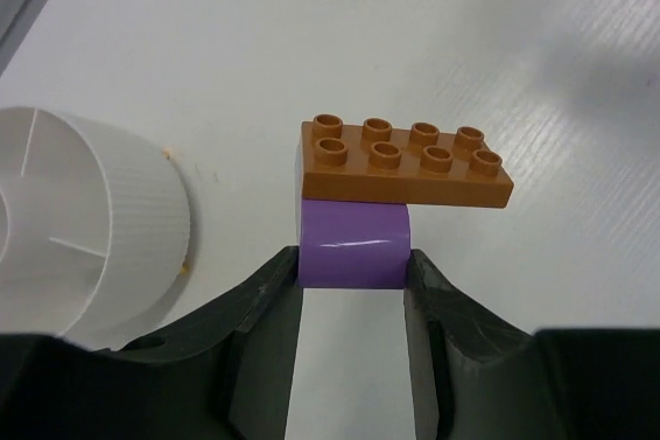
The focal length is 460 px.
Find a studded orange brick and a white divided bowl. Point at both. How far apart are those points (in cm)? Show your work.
Studded orange brick: pixel (369, 162), depth ~ 13.1 cm
White divided bowl: pixel (91, 203), depth ~ 29.7 cm
Offset in the image plane ~ 18.2 cm
Depth offset = 29.7 - 13.1 = 16.6 cm
Straight-line distance = sqrt(offset in the image plane**2 + depth offset**2) = sqrt(18.2**2 + 16.6**2) = 24.6 cm
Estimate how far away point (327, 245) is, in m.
0.121
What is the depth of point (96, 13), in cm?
38.1
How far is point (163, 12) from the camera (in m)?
0.364
